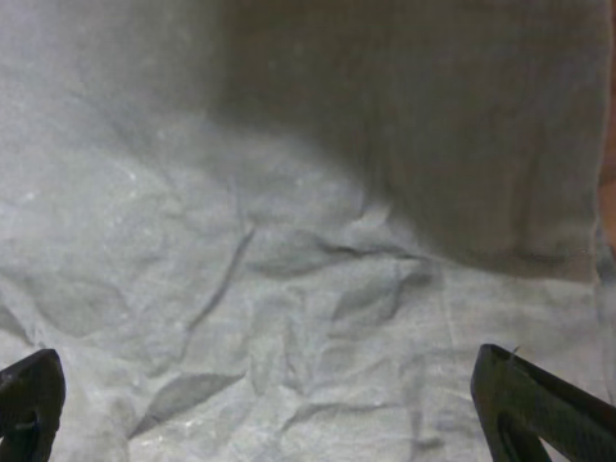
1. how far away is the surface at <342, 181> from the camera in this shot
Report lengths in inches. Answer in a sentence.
The camera is separated from the surface at <342, 181> by 6 inches.
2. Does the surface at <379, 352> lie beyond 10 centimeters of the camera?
yes
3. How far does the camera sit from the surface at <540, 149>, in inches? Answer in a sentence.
The depth of the surface at <540, 149> is 6 inches.
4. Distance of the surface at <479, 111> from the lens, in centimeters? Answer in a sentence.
The z-distance from the camera to the surface at <479, 111> is 14 centimeters.
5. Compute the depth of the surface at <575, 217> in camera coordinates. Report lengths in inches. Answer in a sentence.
The surface at <575, 217> sits 6 inches from the camera.
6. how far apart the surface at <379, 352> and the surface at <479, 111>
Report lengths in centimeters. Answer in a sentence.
In the real scene, the surface at <379, 352> and the surface at <479, 111> are separated by 9 centimeters, point to point.
